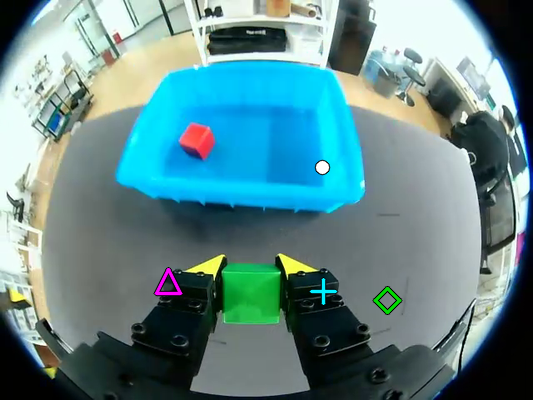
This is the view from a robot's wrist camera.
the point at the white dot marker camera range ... 20.0 centimeters
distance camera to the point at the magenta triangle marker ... 7.1 centimeters
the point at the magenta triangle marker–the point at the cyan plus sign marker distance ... 7.5 centimeters
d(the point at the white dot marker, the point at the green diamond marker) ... 19.6 centimeters
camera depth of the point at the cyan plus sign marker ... 7.0 centimeters
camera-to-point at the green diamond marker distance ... 14.6 centimeters
